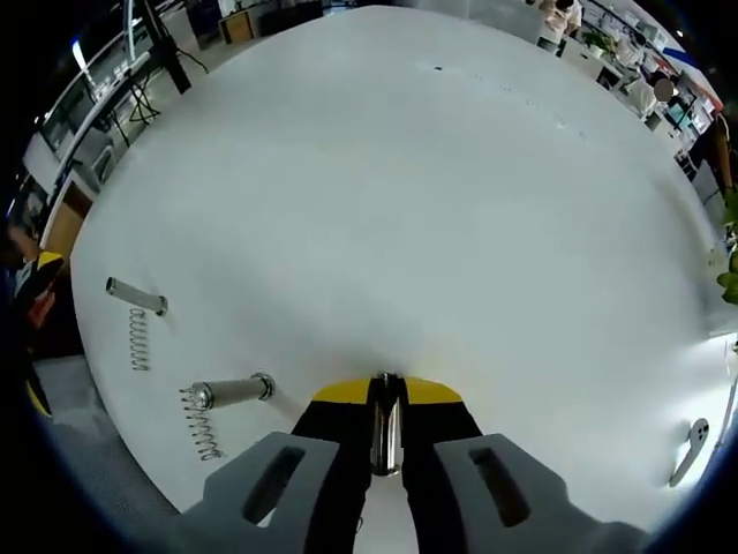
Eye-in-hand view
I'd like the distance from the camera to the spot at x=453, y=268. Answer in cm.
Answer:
roughly 14.3 cm
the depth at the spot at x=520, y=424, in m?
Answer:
roughly 0.108 m
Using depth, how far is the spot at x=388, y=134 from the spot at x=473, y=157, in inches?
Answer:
roughly 2.9 in
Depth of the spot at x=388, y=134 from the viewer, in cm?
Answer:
roughly 18.5 cm
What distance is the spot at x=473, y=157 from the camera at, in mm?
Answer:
roughly 176 mm
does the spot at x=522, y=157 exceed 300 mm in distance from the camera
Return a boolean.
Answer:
false
